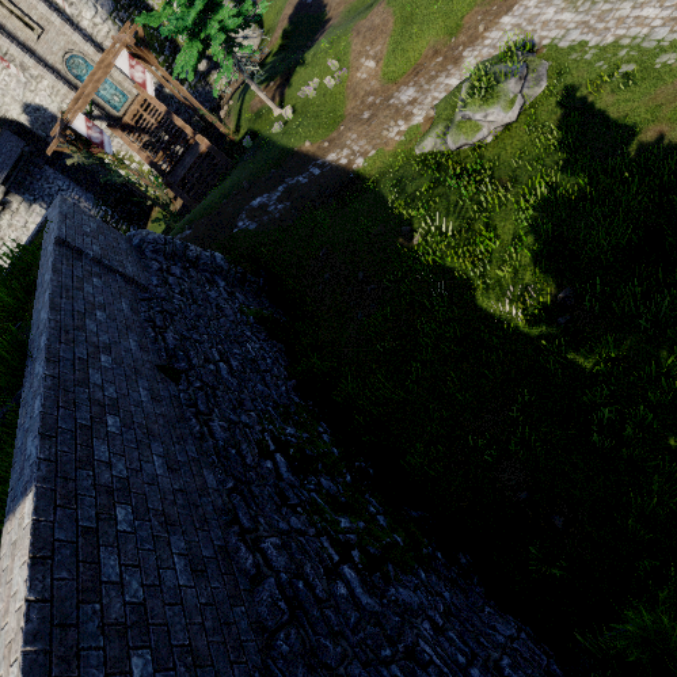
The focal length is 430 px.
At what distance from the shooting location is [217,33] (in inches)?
815

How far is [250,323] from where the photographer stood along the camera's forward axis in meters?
12.4

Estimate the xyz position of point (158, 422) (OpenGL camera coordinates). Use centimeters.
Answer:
(-255, -120, -617)

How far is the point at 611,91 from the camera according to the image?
11842 mm

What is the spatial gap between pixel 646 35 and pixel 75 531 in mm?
16628

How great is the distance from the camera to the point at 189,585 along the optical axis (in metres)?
4.17

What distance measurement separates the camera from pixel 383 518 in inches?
281

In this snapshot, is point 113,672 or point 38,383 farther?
point 38,383

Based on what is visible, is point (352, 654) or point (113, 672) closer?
point (113, 672)

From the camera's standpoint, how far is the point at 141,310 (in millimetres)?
9265

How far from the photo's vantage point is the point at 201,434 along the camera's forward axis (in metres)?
6.66

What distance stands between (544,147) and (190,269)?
1065 cm

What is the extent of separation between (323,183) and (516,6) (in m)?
9.37

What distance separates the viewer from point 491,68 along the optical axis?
535 inches

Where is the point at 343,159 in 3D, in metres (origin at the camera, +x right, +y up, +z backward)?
(0.24, 7.40, -18.44)

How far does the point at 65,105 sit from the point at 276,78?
14.4m

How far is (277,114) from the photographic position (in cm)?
2459

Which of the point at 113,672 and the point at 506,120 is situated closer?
the point at 113,672

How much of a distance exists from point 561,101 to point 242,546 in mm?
14363

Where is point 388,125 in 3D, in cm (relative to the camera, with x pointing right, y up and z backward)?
(204, 854, -1790)

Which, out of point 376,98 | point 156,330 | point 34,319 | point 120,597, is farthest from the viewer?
point 376,98

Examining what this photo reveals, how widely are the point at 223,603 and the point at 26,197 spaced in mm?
32291

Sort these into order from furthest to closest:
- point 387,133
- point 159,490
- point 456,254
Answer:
point 387,133, point 456,254, point 159,490
